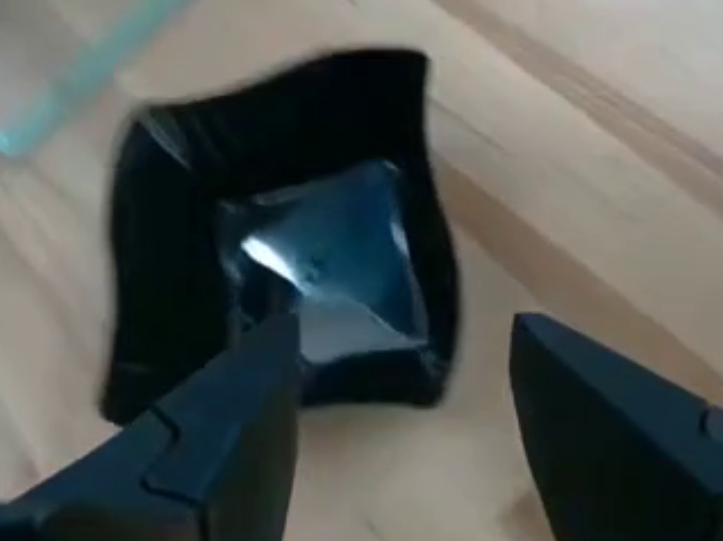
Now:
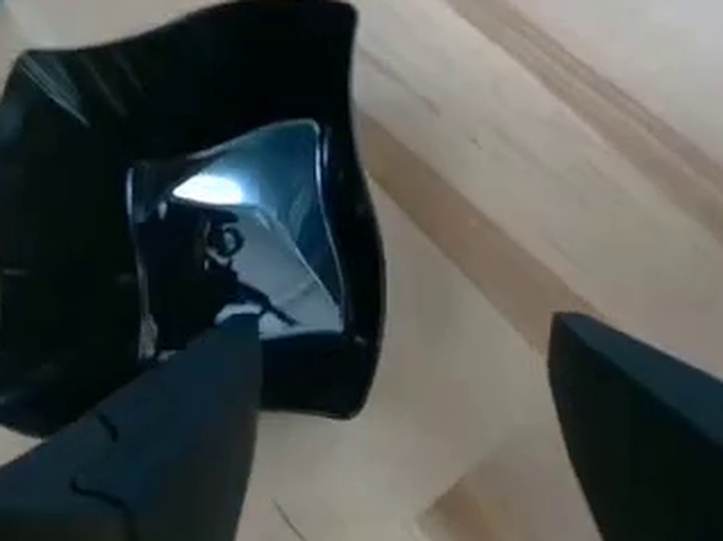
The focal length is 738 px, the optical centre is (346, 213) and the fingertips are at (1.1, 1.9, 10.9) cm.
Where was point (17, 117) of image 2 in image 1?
[133, 160]
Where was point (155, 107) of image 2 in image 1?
[249, 154]
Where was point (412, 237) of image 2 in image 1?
[489, 267]
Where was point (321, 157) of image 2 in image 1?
[397, 193]
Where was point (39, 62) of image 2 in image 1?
[154, 114]
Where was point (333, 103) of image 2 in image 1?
[408, 143]
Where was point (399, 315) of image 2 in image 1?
[477, 334]
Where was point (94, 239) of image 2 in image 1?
[190, 268]
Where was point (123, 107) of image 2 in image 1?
[221, 155]
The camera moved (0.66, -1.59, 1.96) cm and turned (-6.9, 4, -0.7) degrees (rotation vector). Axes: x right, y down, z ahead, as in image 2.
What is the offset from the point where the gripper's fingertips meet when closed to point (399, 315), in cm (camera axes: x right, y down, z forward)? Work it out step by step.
In image 1: (477, 334)
Lens distortion: small
Without the rotation = (477, 334) rotated by (6.9, -4, 0.7) degrees = (422, 245)
Parallax in y = 245 - 315 = -70 px
Pixels from centre = 245 - 213 = 32 px
Depth = (focal length · move down - pixels from centre · move ahead) / parallax = (738 · (-1.59) - 32 · 1.96) / (-70) = (-1173.42 - 62.72) / (-70) = -1236.14 / (-70) = 17.7 cm
Right of the camera = (x - centre x) · depth / focal length = (399 - 346) · 17.7 / 738 = 1.3 cm
Down from the camera = (y - centre y) · depth / focal length = (315 - 213) · 17.7 / 738 = 2.4 cm
Offset = (right, down, depth) - fingertips = (1.3, 2.4, 17.7) - (1.1, 1.9, 10.9) = (0.2, 0.5, 6.8) cm
If I closed now, would that point be between the fingertips? no
